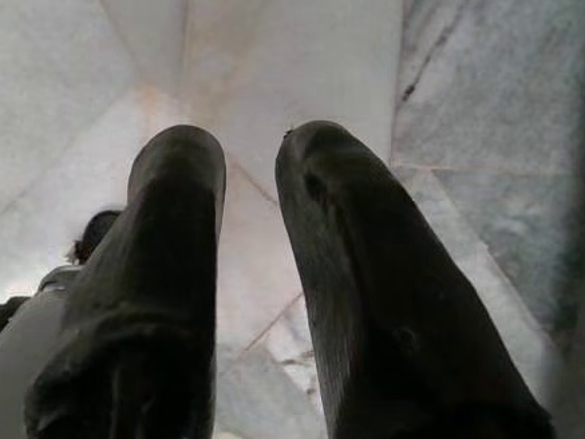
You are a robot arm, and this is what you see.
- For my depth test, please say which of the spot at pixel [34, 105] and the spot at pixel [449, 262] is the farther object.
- the spot at pixel [34, 105]
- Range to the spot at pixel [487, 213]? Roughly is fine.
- around 71 centimeters
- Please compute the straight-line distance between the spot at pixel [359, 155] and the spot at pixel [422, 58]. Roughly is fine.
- around 64 centimeters
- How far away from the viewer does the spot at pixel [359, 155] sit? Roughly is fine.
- around 8 centimeters
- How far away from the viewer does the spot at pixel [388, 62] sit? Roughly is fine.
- around 66 centimeters
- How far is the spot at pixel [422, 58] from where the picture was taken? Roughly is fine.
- around 67 centimeters
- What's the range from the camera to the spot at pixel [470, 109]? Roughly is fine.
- around 69 centimeters
